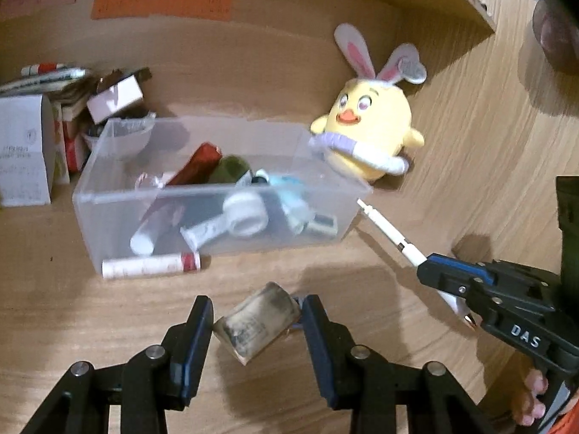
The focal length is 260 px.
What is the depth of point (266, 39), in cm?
33.1
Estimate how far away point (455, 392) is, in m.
0.050
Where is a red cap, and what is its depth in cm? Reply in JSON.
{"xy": [190, 261], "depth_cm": 21.0}
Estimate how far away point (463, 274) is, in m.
0.137
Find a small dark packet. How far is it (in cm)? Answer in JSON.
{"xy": [258, 327], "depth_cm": 11.6}
